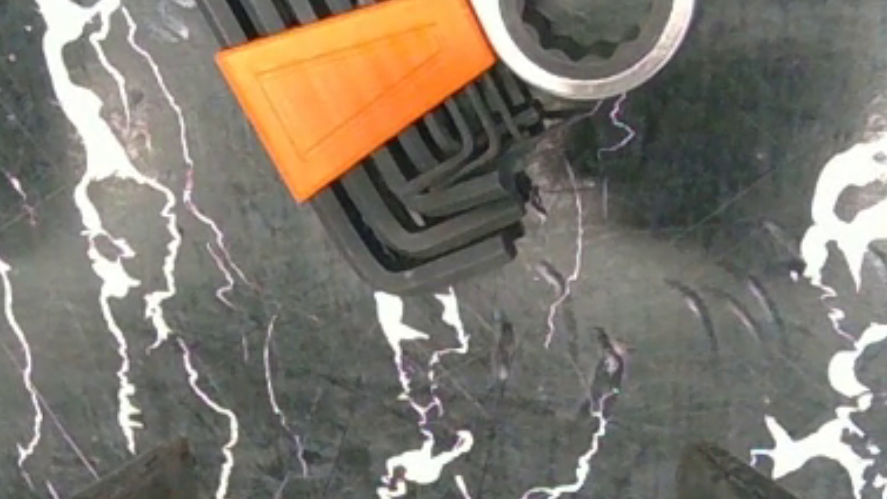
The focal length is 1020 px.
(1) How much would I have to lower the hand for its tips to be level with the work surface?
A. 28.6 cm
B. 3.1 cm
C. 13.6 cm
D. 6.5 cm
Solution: D
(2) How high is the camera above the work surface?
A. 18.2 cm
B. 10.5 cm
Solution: A
